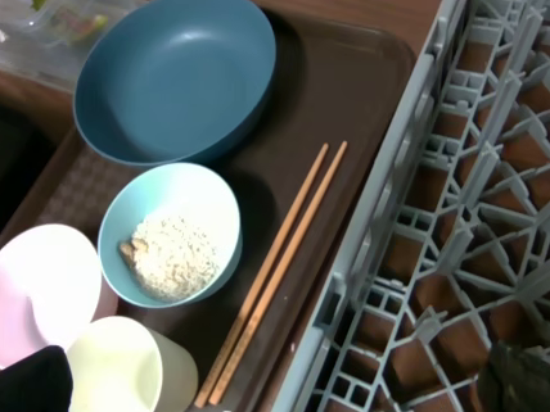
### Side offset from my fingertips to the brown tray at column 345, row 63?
71mm right.

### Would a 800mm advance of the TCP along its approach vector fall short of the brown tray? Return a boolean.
False

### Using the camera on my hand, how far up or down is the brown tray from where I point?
49mm up.

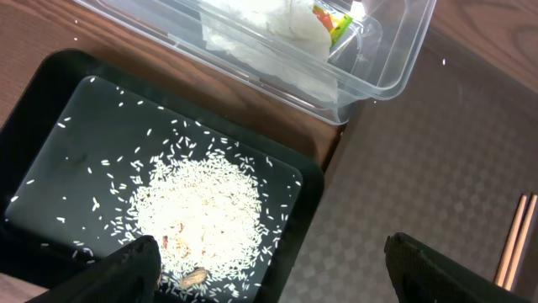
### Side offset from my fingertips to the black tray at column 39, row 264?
207mm left.

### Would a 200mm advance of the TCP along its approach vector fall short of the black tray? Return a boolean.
False

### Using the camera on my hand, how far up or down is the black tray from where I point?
125mm down.

